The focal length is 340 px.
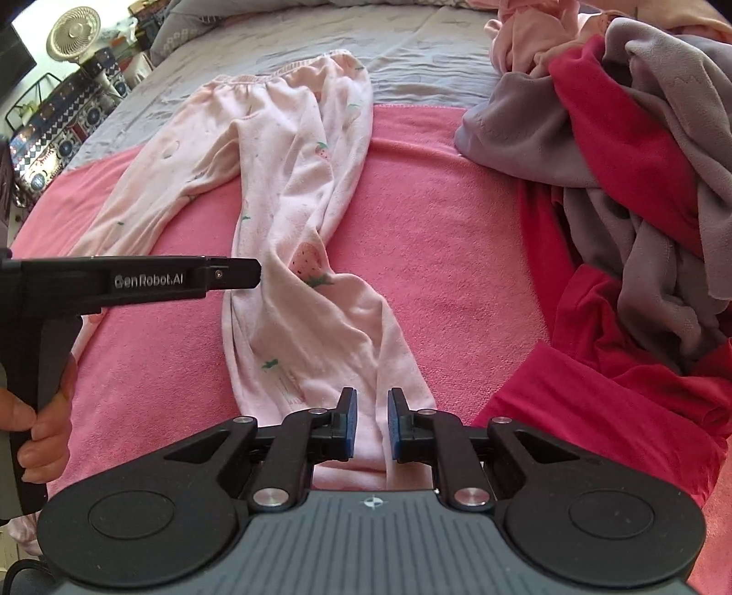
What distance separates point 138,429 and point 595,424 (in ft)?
0.97

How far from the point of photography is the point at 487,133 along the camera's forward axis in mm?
229

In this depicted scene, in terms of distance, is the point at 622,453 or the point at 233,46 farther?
the point at 233,46

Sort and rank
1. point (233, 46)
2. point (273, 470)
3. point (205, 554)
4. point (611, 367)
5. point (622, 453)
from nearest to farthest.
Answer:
point (205, 554) < point (273, 470) < point (622, 453) < point (611, 367) < point (233, 46)

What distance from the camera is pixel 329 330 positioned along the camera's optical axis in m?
0.20

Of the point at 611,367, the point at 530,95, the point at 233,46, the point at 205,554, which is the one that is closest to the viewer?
the point at 205,554

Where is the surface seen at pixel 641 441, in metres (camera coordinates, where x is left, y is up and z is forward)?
(-0.128, -0.061, 0.118)

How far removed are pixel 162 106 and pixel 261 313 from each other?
561 mm

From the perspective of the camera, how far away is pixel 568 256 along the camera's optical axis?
19.1cm

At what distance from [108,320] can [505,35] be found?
478mm

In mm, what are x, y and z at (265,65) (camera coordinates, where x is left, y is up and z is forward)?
(180, 412, 437)

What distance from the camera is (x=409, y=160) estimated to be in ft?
0.93

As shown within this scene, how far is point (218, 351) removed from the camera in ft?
0.73

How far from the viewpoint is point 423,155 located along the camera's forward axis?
0.29m

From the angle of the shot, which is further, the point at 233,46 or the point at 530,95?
the point at 233,46

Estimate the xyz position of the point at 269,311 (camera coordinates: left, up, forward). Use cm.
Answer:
(6.4, 0.1, 20.5)

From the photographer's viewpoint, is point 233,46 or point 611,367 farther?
point 233,46

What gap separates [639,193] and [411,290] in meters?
0.16

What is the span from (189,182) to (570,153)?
343mm

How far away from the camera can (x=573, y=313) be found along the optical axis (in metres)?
0.17

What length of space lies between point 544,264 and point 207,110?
0.46 metres

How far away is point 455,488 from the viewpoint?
58 millimetres

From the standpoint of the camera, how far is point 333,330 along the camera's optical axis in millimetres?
196
